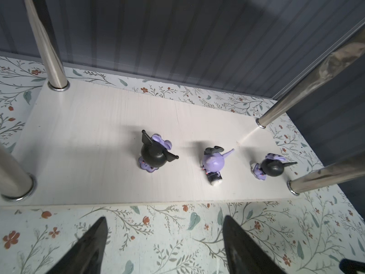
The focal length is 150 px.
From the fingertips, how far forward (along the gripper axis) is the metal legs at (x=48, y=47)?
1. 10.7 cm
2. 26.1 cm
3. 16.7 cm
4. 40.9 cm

3

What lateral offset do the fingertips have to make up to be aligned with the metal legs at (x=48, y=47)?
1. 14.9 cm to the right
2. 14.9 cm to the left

2

